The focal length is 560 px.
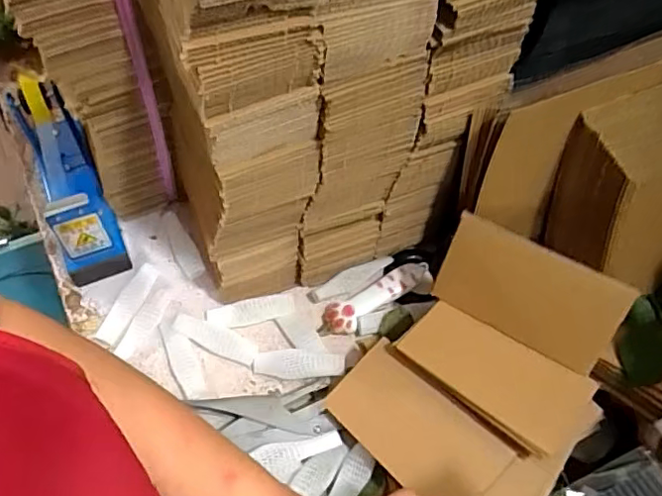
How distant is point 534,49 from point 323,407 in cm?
34.5

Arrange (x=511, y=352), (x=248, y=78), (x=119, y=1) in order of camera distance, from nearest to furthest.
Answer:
(x=248, y=78), (x=119, y=1), (x=511, y=352)

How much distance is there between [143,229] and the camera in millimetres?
605

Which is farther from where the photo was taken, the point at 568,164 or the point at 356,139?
the point at 568,164

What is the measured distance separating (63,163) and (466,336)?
46.1 cm

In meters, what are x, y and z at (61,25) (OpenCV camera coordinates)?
(-0.200, -0.166, 0.405)

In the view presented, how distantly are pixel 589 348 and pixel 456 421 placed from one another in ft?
0.384

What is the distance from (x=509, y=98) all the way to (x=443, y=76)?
0.065 m

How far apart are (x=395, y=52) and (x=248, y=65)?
0.107 meters

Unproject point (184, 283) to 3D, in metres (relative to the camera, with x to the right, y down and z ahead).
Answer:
(-0.152, 0.037, 0.570)

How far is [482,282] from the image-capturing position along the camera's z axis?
48.0cm

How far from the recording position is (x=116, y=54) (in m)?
0.445

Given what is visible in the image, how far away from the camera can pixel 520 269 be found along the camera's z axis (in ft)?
1.520

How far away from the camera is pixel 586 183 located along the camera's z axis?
49.4 cm

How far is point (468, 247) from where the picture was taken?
47.5 centimetres

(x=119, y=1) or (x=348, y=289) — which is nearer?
(x=119, y=1)

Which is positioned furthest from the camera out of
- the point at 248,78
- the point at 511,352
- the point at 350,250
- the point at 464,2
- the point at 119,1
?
the point at 350,250

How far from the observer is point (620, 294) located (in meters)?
0.427

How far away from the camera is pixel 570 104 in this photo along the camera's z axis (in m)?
0.446

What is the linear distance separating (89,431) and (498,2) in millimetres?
362

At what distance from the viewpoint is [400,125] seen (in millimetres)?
432

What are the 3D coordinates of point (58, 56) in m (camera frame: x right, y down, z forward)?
(-0.212, -0.149, 0.424)

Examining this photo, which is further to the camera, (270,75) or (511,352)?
(511,352)
